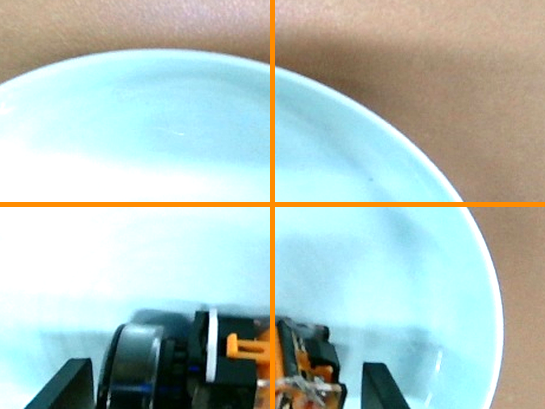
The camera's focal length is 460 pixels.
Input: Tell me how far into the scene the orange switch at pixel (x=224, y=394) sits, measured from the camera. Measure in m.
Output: Estimated at 0.122 meters.
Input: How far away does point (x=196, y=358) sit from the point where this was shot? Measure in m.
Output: That's 0.126 meters.
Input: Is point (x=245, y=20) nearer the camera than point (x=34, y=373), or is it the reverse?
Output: Point (x=245, y=20) is closer.
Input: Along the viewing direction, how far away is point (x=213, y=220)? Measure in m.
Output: 0.136 meters from the camera.
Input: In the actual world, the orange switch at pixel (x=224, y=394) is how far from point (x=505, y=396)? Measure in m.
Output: Approximately 0.105 meters.
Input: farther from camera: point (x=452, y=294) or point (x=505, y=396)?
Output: Point (x=505, y=396), I'd say.
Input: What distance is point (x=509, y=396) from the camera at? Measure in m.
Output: I'd say 0.163 meters.
